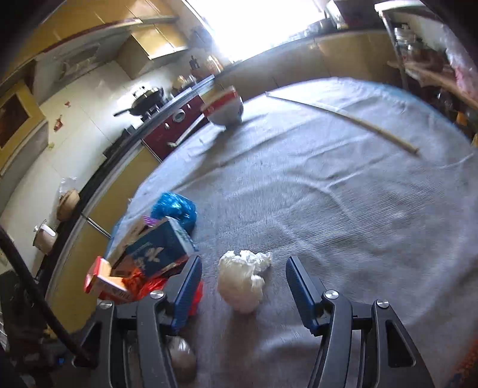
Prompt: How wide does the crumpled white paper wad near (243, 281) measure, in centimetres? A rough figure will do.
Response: Approximately 4 centimetres.

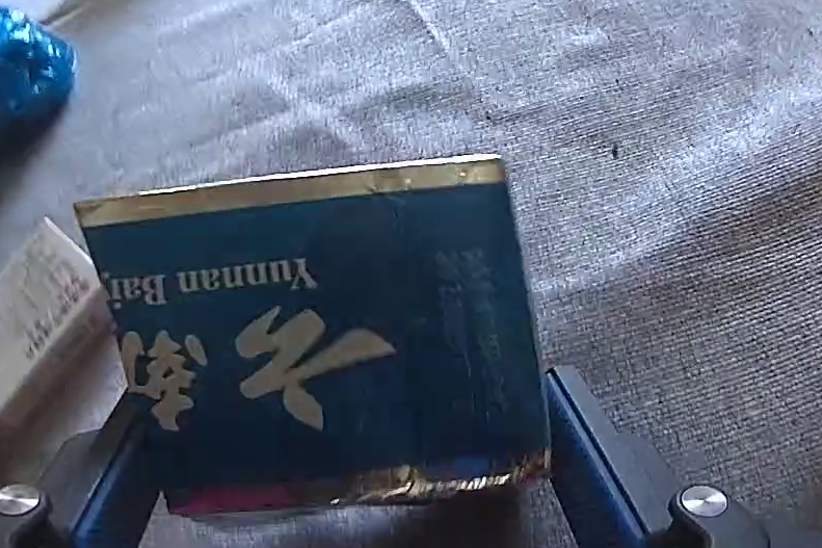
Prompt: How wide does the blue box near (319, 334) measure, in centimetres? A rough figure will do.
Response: Approximately 7 centimetres.

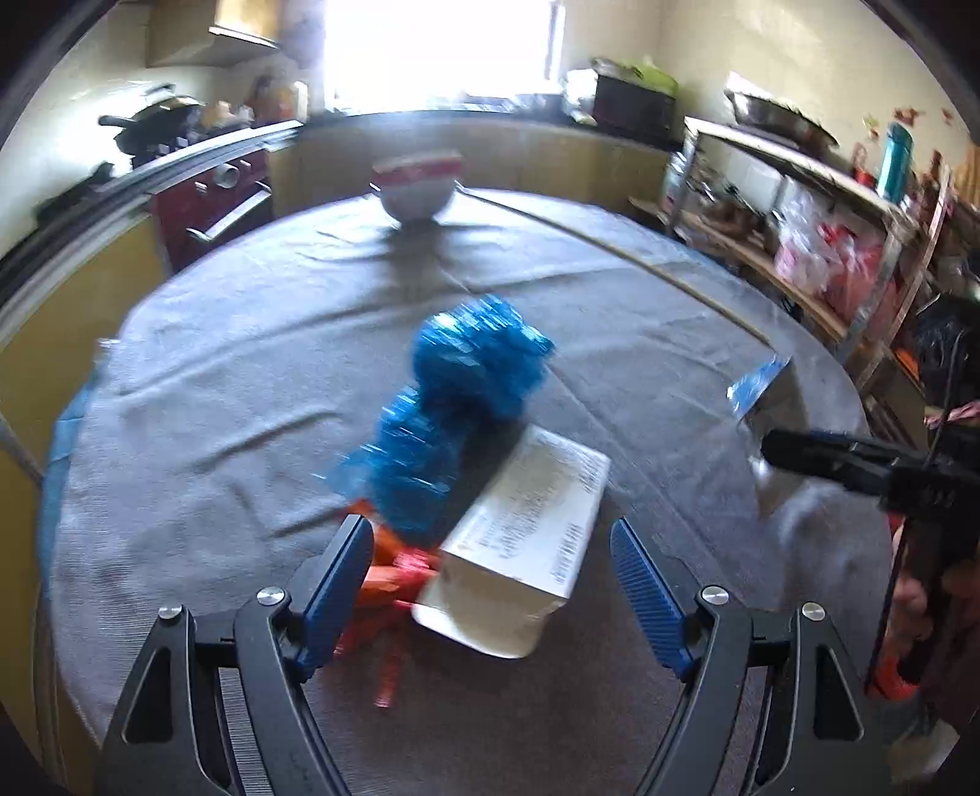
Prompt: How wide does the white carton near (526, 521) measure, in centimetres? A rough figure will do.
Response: Approximately 5 centimetres.

